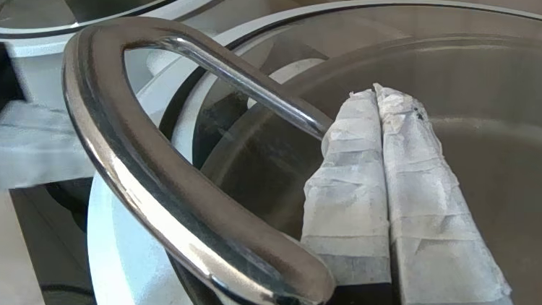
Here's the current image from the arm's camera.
farther target (point <453, 74>, point <67, 16>): point <67, 16>
which farther point <76, 240> or point <519, 227>: point <76, 240>
depth reading for point <57, 222> (meters): 0.424
farther from lens, point <6, 25> or point <497, 182>: point <6, 25>
distance between point <453, 74> and point <67, 16> (meters): 0.439
